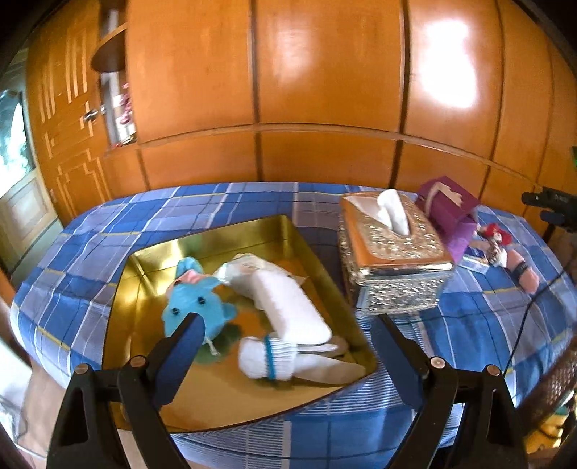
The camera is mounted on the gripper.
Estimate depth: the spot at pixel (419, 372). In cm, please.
The camera is 5.8 centimeters from the spot at pixel (419, 372).
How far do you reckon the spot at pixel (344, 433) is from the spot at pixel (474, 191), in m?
It's about 0.811 meters.
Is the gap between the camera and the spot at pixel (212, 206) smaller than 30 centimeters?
no
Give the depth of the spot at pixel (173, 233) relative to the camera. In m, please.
0.417 meters.
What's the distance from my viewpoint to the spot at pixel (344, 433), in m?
The depth is 0.145 meters.
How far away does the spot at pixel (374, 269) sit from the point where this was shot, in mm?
Somewhere near 203 millimeters.
